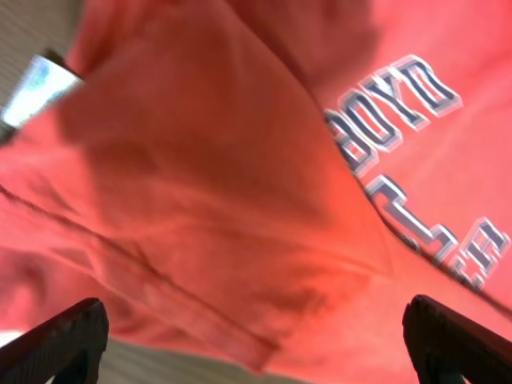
How far should the fingers shift up or down, in the wrist frame, to be in line with the white label in centimeters? Use a full sentence.
In end-effector coordinates, the vertical delta from the gripper's pointing axis to the white label is 4.7 centimeters up.
Is the white label further left than the gripper is? (Y/N)
Y
Distance from the jaw tips to the white label along the approach axis in centimeters? Use a full sentence.
Looking down the gripper's axis, the fingertips are behind the white label by 8.1 centimeters.
